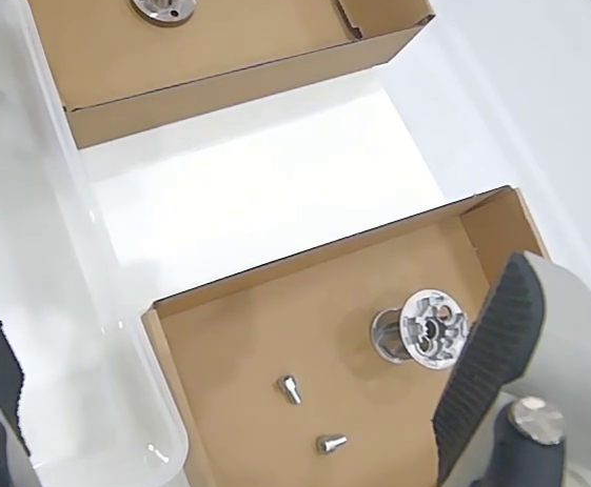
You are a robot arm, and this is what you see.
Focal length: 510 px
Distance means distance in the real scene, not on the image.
Prompt: What distance separates the point at (433, 196) from the point at (389, 383)?
Response: 17.6 cm

Prompt: Is the point at (161, 49) out past 94 cm from the camera? Yes or no?
Response: No

Prompt: I want to know how far the point at (30, 442) is from the camera.
Response: 30.9 cm

Prompt: Estimate the camera's range to the point at (329, 72).
Response: 44.6 cm

